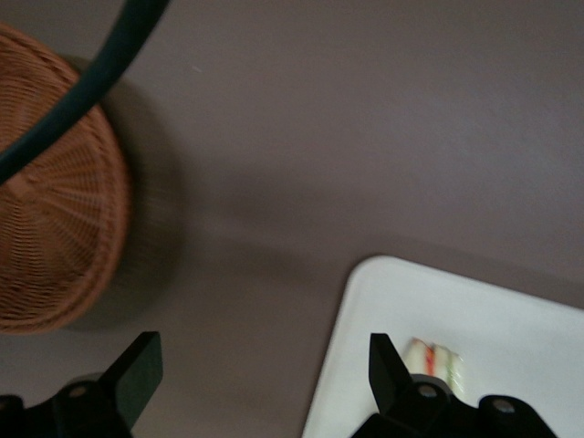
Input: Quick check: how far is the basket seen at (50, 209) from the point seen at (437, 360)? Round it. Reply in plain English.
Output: From the basket seen at (50, 209) to the point seen at (437, 360) it is 41 centimeters.
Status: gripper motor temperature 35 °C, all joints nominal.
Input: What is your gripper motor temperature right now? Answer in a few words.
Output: 35 °C
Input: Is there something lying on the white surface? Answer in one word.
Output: Yes
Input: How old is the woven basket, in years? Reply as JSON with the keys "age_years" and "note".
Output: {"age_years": null, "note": "The basket's age can't be told from the photo."}
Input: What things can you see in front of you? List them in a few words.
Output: Woven basket, dark green curved tube, white tray, small wrapped item, black gripper fingers
